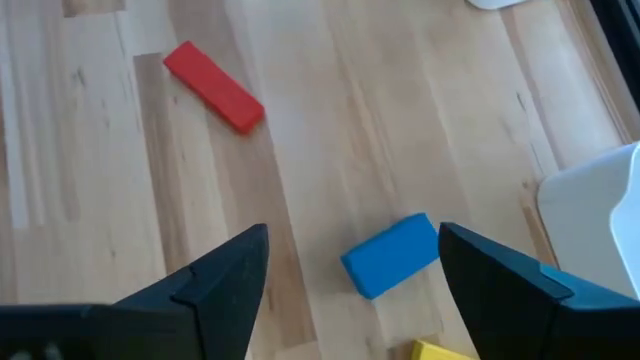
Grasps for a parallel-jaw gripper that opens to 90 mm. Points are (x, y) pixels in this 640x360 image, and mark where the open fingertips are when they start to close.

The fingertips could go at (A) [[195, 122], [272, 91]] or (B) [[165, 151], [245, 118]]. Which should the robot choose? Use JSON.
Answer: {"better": "A", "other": "finger_hits_object"}

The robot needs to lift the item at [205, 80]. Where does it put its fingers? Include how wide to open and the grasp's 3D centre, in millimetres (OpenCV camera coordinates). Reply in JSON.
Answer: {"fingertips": [[193, 113], [239, 70]], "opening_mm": 47, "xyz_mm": [-81, -66, 239]}

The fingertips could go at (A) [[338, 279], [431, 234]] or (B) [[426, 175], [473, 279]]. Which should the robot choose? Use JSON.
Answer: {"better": "A", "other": "misses"}

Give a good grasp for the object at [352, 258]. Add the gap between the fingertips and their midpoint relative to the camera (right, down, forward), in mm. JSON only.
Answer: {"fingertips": [[367, 219], [405, 290]], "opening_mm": 54, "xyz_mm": [41, 51, 226]}

